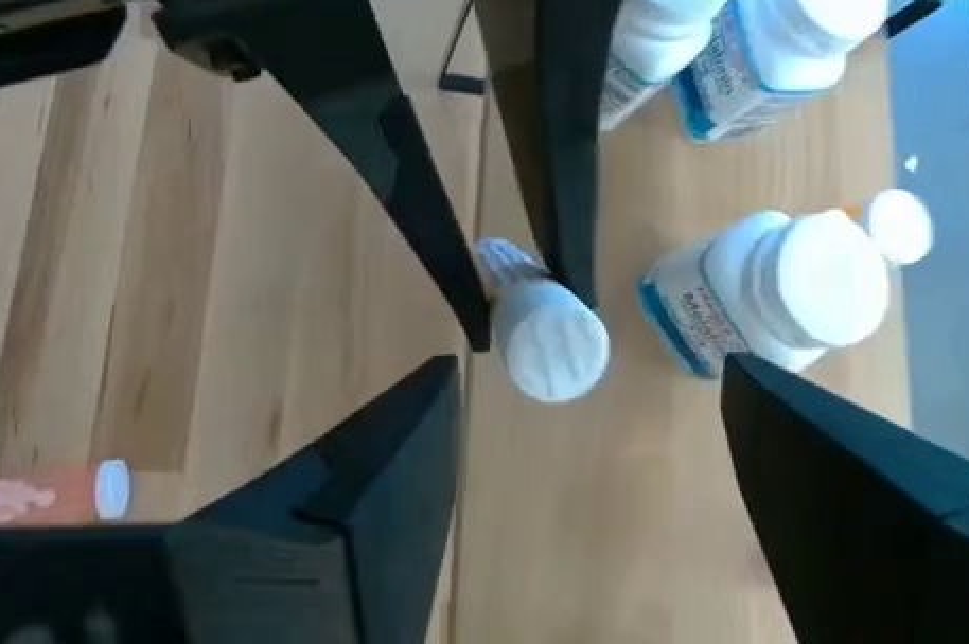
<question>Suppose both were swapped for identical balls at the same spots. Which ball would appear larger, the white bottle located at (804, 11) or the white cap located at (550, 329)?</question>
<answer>the white cap</answer>
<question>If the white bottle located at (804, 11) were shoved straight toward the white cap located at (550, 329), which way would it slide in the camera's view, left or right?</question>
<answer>left</answer>
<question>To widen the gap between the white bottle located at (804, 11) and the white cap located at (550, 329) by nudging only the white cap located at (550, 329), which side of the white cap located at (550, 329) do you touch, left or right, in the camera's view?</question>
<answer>right</answer>
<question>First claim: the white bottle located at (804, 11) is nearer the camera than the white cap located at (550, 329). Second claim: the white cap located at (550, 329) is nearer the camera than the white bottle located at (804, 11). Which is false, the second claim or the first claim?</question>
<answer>the first claim</answer>
